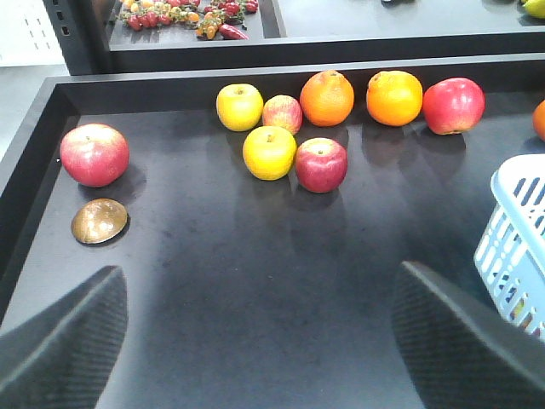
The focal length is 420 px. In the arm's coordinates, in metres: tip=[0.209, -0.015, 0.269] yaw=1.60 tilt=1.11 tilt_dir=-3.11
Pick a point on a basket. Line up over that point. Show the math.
Basket: pixel (509, 255)
Spot straight below the gripper: below the picture
Error right in the picture: about 0.258 m
Error up in the picture: about 0.180 m
Picture right, in the arm's axes = (cos(yaw), sin(yaw)) = (cos(1.60), sin(1.60)) = (-0.029, 1.000)
Picture up, in the arm's axes = (-sin(yaw), cos(yaw)) = (-1.000, -0.029)
Move = error right * picture right + error up * picture up = 0.258 * (-0.029, 1.000) + 0.180 * (-1.000, -0.029) = (-0.187, 0.253) m
New position = tip + move = (0.209, -0.015) + (-0.187, 0.253) = (0.022, 0.238) m
Length of the move = sqrt((-0.187)^2 + 0.253^2) = 0.315 m
Lined up already (within 0.02 m)? 0.315 >= 0.02, so no
